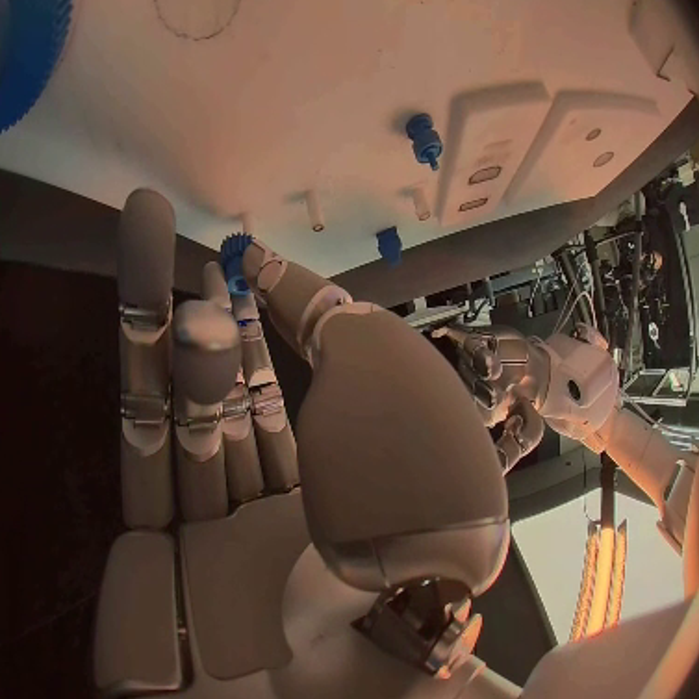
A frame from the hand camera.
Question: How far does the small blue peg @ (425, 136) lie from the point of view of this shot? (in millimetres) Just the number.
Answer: 96

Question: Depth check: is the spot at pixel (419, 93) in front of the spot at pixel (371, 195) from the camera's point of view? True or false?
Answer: True.

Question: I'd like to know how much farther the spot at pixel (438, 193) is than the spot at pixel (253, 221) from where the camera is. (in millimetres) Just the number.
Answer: 31

